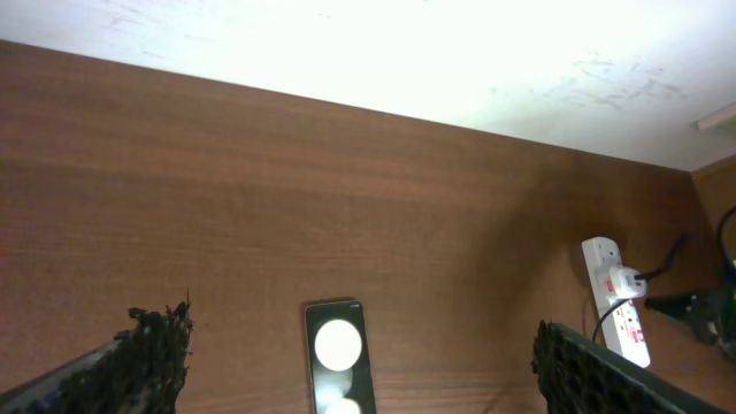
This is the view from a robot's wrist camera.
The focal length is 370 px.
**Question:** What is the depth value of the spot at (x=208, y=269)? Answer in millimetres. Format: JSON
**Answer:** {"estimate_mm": 420}

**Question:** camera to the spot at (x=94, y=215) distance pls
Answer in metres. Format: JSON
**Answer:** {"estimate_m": 0.398}

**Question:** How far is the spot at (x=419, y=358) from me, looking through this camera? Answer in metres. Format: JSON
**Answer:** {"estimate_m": 0.471}

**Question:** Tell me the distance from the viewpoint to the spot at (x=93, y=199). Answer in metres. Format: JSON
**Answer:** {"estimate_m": 0.404}

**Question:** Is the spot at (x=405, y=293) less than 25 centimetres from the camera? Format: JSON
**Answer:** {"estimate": false}

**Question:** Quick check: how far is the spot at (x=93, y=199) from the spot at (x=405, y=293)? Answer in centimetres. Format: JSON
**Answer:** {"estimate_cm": 38.2}

